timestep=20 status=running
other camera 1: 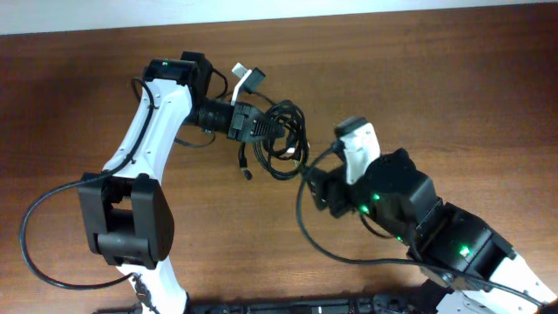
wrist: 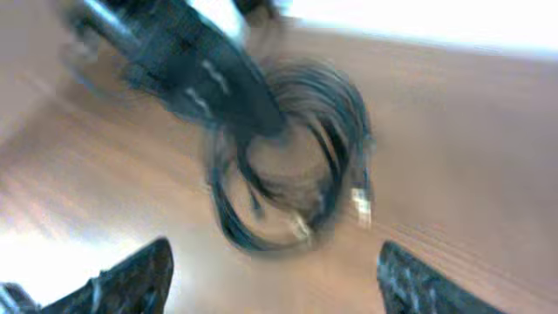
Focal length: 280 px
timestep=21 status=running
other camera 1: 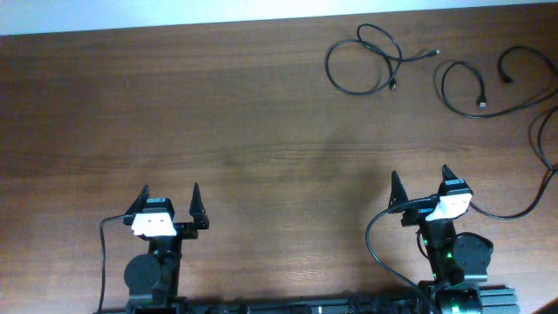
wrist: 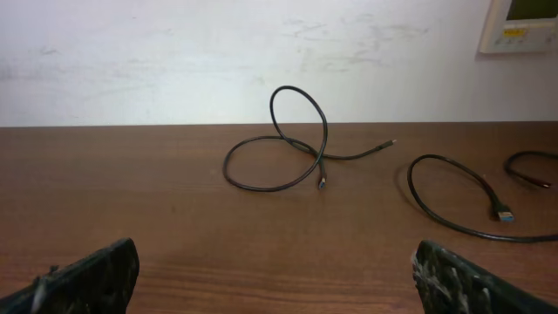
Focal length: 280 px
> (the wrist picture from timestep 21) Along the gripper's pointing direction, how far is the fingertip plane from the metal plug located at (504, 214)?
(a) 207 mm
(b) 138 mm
a
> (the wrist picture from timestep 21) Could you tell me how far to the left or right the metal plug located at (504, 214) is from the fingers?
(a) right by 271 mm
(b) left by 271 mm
a
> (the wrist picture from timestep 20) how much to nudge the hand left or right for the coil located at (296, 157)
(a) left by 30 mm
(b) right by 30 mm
b
